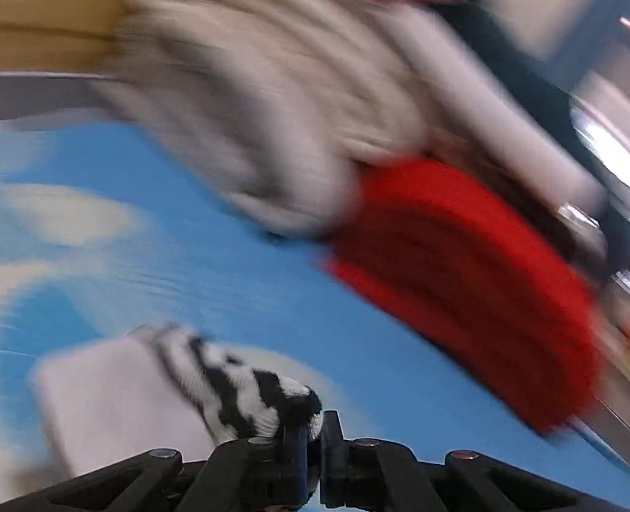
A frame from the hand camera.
- Work out how far the spot at (195, 166) is from the camera's viewpoint. Use inches. Reply in plain English.
- It's 31.5 inches away.
- Tell me which of the spot at (2, 211) and the spot at (22, 385) is more distant from the lens. Reply in plain English.
- It's the spot at (2, 211).
- How far away does the spot at (516, 123) sit from the point where this was shot? Use inches. Reply in plain English.
- Approximately 29.9 inches.
- what depth is the spot at (619, 279) at
Use inches. Reply in plain English.
- 32.4 inches from the camera.
- I need to know: is the spot at (601, 186) over 10 inches from the camera? (Y/N)
- Y
- Distance from the spot at (412, 120) to the spot at (601, 186)? Use inches. Reply in plain English.
- Straight line: 16.7 inches.
- What's the length of the vector from the spot at (619, 279) to the spot at (2, 211)? Use inches. Reply in plain English.
- Roughly 43.3 inches.
